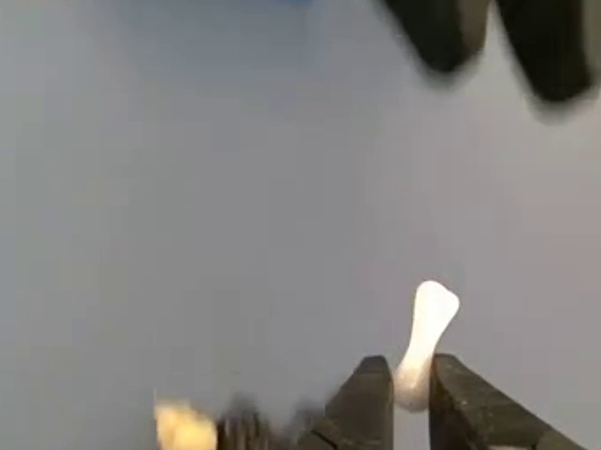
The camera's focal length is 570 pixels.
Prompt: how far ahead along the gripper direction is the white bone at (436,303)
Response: 1.0 centimeters.

